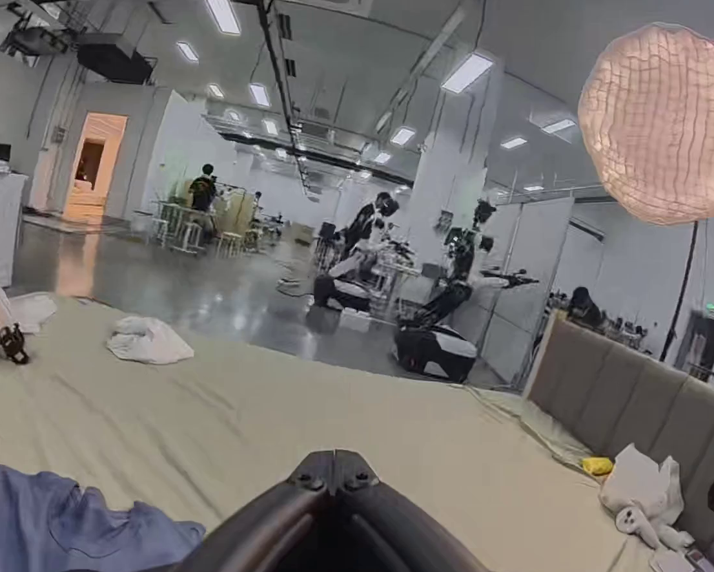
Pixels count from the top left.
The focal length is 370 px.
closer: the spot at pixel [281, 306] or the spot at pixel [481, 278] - the spot at pixel [481, 278]
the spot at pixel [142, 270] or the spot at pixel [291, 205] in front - the spot at pixel [142, 270]
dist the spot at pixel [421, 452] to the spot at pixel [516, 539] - 0.31 m
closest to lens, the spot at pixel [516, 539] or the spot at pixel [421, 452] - the spot at pixel [516, 539]
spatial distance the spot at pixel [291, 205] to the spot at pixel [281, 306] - 3.79 m
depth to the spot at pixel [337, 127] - 7.91 m
